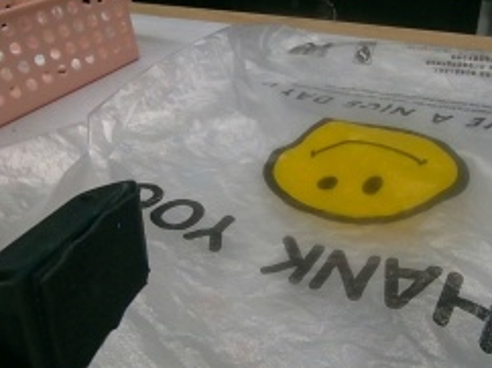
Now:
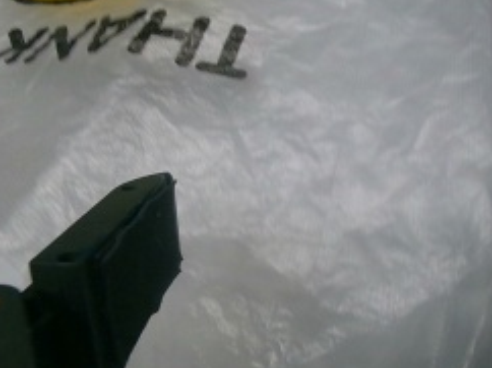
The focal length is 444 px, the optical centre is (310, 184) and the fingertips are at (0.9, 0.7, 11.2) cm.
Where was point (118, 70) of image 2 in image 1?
[424, 339]
